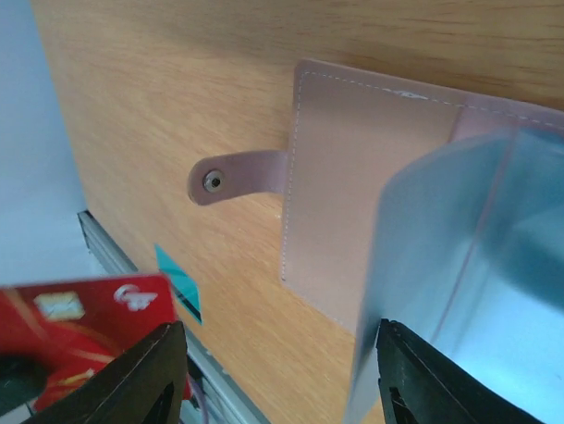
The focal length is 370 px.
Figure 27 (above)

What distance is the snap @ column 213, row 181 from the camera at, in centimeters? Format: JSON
{"estimate_cm": 15}

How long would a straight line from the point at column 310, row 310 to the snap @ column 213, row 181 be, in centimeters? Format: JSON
{"estimate_cm": 9}

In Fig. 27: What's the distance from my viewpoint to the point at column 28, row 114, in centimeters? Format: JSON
{"estimate_cm": 53}

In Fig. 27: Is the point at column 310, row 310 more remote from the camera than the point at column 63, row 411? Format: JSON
{"estimate": true}

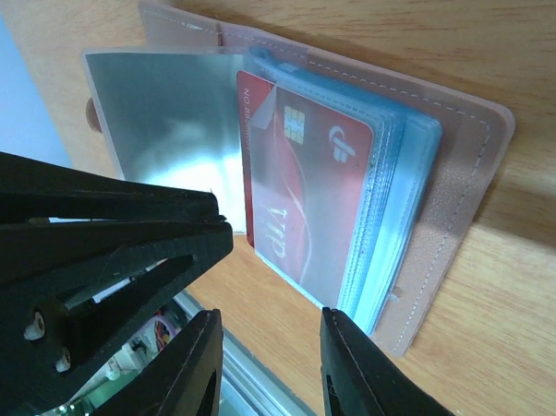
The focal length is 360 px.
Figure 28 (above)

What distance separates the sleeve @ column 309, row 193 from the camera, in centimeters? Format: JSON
{"estimate_cm": 12}

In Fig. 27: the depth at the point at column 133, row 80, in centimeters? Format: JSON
{"estimate_cm": 27}

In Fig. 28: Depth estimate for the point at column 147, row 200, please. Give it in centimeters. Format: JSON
{"estimate_cm": 12}

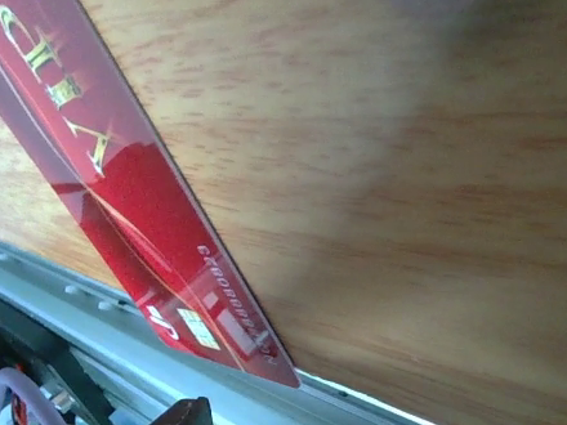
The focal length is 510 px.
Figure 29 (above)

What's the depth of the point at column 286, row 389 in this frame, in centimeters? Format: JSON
{"estimate_cm": 14}

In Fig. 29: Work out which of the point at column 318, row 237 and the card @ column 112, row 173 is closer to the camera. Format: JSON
{"estimate": "point at column 318, row 237"}

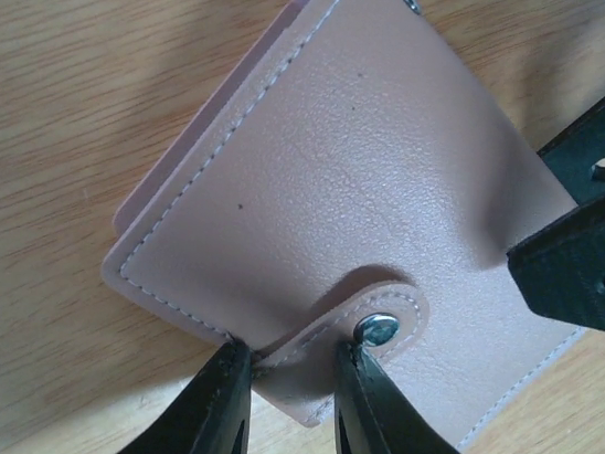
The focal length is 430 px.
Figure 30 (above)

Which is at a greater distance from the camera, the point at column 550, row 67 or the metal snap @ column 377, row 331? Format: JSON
{"estimate": "point at column 550, row 67"}

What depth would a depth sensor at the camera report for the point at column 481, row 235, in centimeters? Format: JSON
{"estimate_cm": 9}

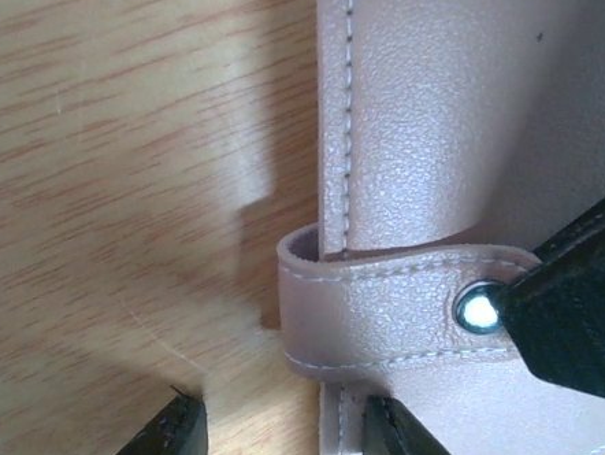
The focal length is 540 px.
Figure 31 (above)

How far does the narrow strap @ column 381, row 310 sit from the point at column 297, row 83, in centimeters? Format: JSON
{"estimate_cm": 4}

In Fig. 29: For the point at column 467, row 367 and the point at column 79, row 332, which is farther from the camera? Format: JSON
{"estimate": "point at column 79, row 332"}

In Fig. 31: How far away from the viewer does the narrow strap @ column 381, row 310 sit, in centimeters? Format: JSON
{"estimate_cm": 8}

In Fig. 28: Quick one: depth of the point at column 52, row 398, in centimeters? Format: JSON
{"estimate_cm": 11}

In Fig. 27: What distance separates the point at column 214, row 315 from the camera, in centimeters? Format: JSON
{"estimate_cm": 31}

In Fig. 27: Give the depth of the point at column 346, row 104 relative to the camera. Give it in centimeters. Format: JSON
{"estimate_cm": 13}

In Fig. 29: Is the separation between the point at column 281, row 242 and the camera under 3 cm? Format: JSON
{"estimate": false}

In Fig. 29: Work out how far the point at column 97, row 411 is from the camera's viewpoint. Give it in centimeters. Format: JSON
{"estimate_cm": 24}

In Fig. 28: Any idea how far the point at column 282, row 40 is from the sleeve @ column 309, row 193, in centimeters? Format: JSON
{"estimate_cm": 5}

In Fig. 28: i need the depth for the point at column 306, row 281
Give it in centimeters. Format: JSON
{"estimate_cm": 15}

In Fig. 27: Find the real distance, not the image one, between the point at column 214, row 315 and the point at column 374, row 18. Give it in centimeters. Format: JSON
{"estimate_cm": 26}

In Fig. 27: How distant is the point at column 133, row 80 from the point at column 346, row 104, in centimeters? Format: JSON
{"estimate_cm": 20}

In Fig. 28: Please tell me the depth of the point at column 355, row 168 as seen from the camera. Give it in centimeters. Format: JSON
{"estimate_cm": 10}

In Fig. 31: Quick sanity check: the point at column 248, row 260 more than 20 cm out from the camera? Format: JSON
{"estimate": false}

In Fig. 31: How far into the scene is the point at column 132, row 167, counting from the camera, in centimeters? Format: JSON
{"estimate_cm": 7}

